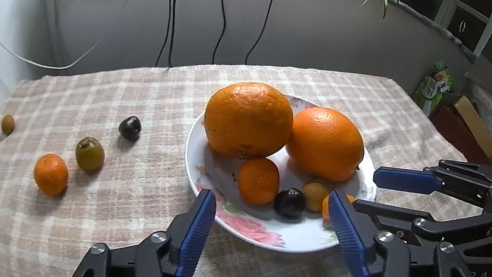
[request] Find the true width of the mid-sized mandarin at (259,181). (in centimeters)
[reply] About 3.3 centimeters.
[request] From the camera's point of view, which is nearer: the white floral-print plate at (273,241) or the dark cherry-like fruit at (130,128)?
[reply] The white floral-print plate.
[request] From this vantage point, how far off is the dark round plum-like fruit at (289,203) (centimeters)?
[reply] About 17.1 centimeters.
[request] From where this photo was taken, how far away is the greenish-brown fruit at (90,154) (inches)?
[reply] About 6.0 inches.
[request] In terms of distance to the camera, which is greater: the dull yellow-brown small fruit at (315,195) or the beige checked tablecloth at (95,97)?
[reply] The beige checked tablecloth.
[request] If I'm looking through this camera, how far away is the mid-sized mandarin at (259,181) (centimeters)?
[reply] About 16.6 centimeters.
